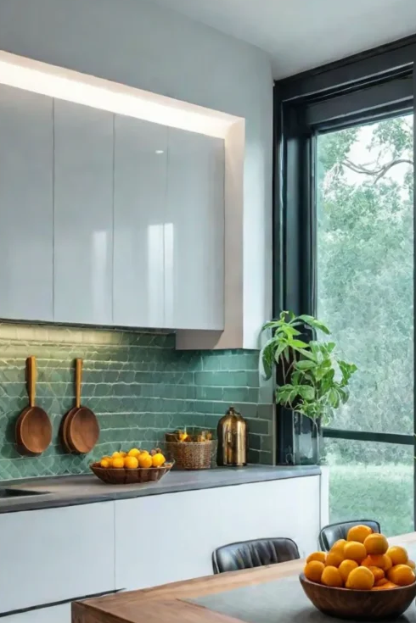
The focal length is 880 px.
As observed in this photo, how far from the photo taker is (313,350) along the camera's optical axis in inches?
169

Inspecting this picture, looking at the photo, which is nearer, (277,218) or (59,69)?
(59,69)

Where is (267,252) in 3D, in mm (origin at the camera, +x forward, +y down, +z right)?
(4479, -304, 306)

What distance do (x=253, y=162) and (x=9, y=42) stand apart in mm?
1451

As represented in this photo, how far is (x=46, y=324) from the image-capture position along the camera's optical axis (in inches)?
158

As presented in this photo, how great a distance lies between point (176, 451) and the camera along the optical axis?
432cm

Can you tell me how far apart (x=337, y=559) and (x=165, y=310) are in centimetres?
220

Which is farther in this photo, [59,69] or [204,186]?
[204,186]

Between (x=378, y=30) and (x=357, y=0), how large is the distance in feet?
1.07

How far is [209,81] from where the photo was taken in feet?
13.7

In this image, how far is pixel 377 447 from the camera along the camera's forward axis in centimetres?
424

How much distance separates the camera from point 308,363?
166 inches

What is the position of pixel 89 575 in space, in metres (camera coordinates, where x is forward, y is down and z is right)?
(3.38, 1.02, -0.46)

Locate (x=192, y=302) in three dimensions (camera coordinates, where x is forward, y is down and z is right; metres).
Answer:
(4.20, -0.04, -0.08)

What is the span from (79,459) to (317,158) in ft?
6.52

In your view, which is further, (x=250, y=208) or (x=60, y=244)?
(x=250, y=208)

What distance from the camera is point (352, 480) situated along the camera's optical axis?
4360mm

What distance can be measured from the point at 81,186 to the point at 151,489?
1.31 meters

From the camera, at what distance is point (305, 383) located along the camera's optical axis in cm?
435

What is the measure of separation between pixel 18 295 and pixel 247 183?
4.60 ft

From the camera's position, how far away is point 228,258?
14.3 ft
